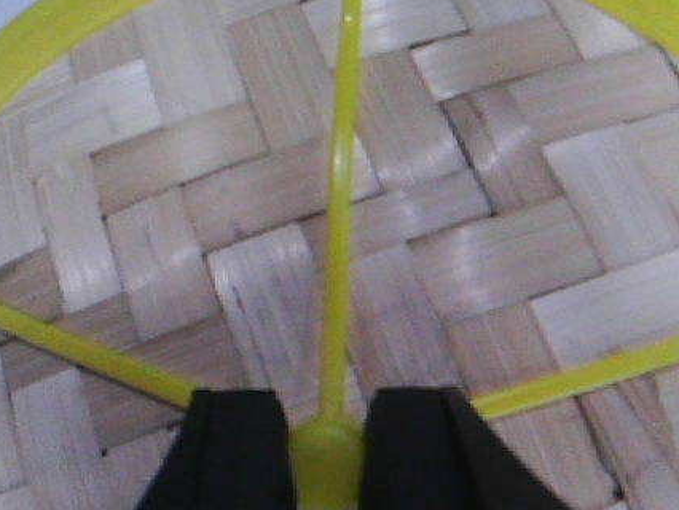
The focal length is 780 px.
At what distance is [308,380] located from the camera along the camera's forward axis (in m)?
0.136

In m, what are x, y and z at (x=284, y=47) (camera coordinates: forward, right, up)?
(0.157, -0.011, 0.042)

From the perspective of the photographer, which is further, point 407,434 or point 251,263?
point 251,263

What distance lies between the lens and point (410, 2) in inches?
6.29

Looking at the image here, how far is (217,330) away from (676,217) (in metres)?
0.085

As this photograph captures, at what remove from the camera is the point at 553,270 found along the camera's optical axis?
0.140 m

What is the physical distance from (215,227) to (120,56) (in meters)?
0.046

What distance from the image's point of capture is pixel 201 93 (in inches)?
6.14

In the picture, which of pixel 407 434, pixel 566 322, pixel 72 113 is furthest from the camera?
pixel 72 113

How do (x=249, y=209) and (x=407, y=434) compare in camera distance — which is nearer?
(x=407, y=434)

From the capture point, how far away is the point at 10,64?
16.4cm

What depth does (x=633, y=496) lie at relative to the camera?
13.2 cm

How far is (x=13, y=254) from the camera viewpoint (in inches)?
5.98

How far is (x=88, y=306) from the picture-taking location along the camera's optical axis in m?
0.146

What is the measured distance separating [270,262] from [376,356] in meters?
0.025

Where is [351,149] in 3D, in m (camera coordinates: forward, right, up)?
(0.147, 0.002, 0.020)

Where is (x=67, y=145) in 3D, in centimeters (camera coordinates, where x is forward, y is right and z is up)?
(15.7, -5.5, 2.2)

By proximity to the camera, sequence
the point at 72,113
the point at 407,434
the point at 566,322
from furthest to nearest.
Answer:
1. the point at 72,113
2. the point at 566,322
3. the point at 407,434

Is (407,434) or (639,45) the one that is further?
(639,45)

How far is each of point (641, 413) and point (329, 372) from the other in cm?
5.3

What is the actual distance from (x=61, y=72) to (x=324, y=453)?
98 mm

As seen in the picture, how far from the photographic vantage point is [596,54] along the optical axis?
0.156m

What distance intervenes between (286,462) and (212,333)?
4.6 centimetres
